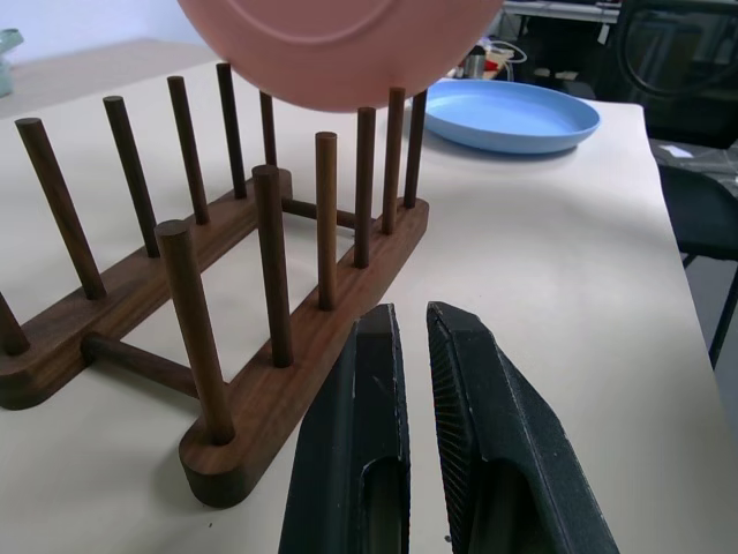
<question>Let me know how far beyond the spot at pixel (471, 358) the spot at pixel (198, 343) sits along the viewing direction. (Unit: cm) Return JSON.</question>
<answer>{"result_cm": 5.3}</answer>
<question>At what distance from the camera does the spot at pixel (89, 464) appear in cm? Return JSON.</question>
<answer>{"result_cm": 16.1}</answer>
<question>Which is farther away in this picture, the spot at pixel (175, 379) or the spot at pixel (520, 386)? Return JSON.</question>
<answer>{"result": "spot at pixel (175, 379)"}</answer>
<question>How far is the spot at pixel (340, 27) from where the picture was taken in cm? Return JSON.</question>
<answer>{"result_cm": 22.0}</answer>
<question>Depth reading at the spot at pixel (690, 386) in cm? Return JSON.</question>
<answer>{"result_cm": 20.7}</answer>
